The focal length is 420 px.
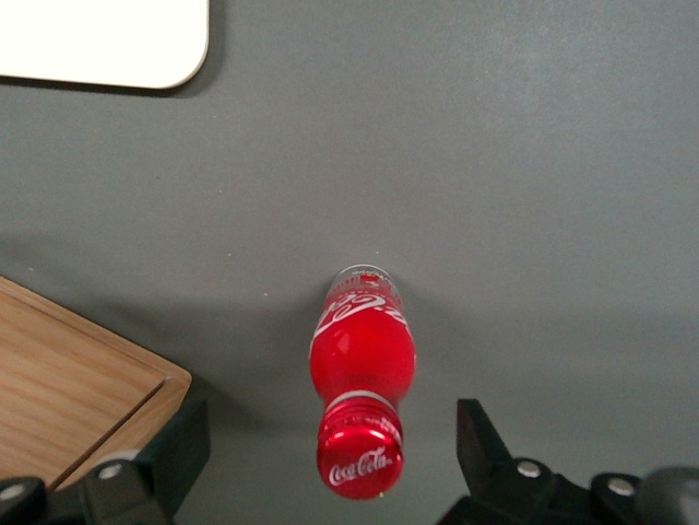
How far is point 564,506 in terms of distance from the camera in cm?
9.0

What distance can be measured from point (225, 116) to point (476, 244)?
0.645 feet

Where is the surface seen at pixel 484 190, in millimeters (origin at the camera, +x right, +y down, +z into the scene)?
(91, -51, 295)

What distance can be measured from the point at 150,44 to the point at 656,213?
368mm

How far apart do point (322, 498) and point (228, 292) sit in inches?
7.31

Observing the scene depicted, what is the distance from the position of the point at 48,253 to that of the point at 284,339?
182 millimetres

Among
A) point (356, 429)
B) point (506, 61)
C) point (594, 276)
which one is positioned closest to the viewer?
point (356, 429)

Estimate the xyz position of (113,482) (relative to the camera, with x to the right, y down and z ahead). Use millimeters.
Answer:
(-53, 49, 92)

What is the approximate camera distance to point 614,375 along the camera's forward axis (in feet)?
1.06

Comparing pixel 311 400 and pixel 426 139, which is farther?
pixel 311 400

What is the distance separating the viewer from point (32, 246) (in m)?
0.30

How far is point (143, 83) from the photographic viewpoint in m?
0.28

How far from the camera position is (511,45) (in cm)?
27.7

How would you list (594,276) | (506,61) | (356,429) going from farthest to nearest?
1. (594,276)
2. (506,61)
3. (356,429)

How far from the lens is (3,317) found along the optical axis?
265mm

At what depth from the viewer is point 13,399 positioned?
0.705ft

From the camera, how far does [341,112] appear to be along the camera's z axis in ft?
0.94

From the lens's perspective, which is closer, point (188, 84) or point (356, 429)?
point (356, 429)

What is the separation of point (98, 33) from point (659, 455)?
51.7 centimetres

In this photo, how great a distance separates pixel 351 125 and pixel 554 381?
0.804 feet

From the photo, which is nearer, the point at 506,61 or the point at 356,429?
the point at 356,429

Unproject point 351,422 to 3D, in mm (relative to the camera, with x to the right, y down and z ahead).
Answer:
(-1, 49, 130)

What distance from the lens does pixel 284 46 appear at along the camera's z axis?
0.910 ft
